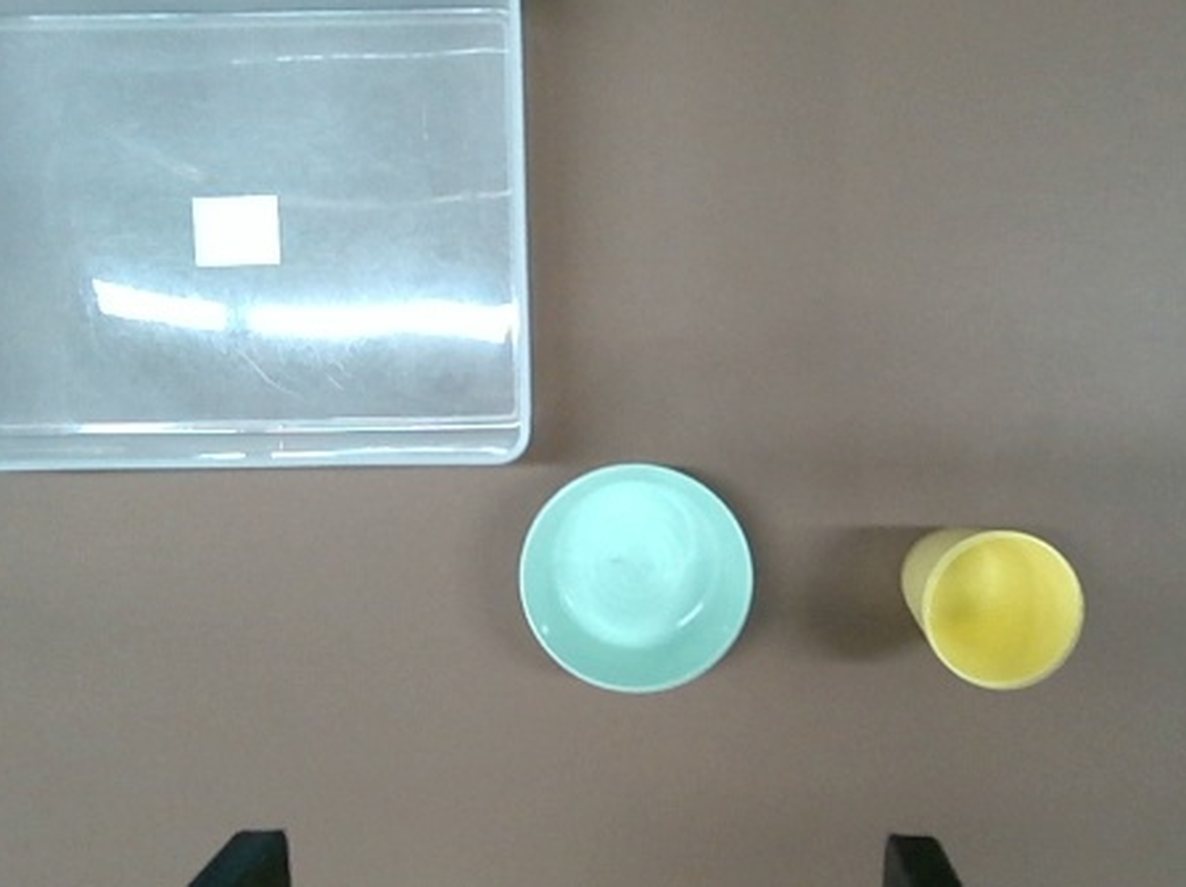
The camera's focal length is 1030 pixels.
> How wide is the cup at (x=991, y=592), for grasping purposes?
Roughly 81 mm.
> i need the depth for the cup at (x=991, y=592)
About 556 mm from the camera.
